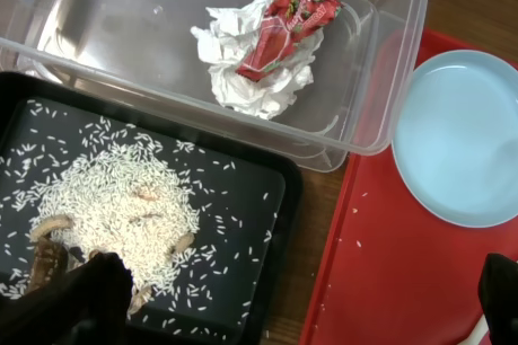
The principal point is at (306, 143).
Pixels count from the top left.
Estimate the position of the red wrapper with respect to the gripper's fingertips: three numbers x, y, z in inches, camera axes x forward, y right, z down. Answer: 10.1, 0.0, -6.3
